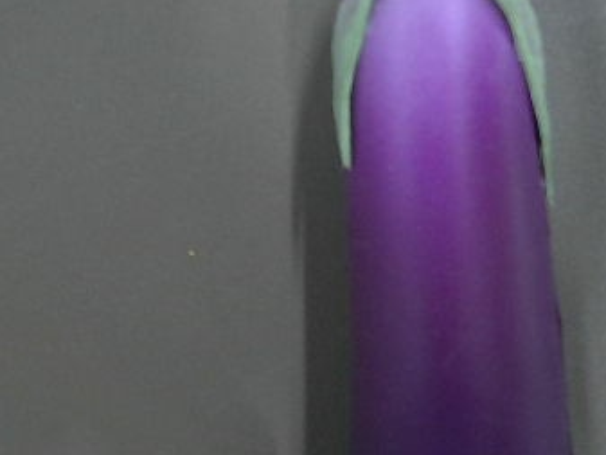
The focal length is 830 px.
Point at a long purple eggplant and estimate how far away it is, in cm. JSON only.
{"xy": [463, 454], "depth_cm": 13.1}
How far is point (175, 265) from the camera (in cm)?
16.9
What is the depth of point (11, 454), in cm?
16.5
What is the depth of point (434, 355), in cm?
13.4
